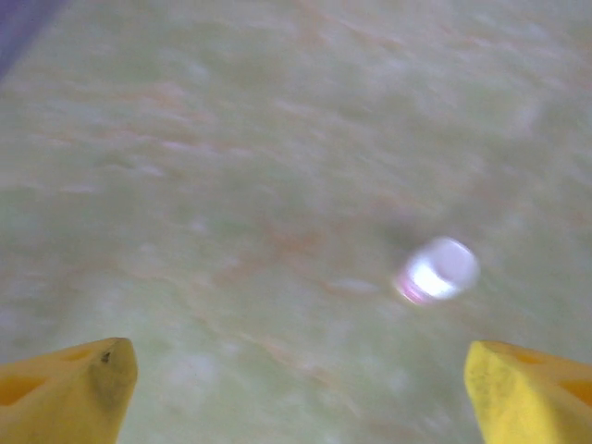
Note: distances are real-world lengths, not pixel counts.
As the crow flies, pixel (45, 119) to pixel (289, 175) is 18.6 cm.
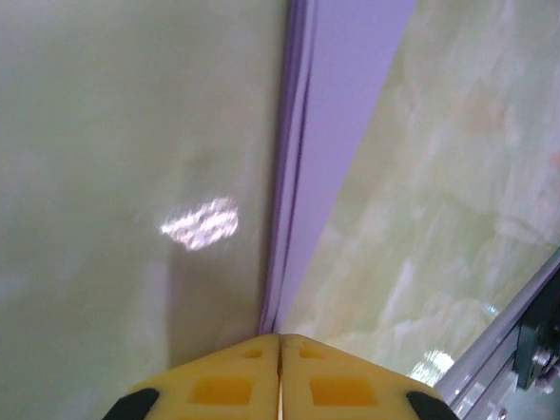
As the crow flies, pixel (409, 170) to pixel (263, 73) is 6.2 cm.
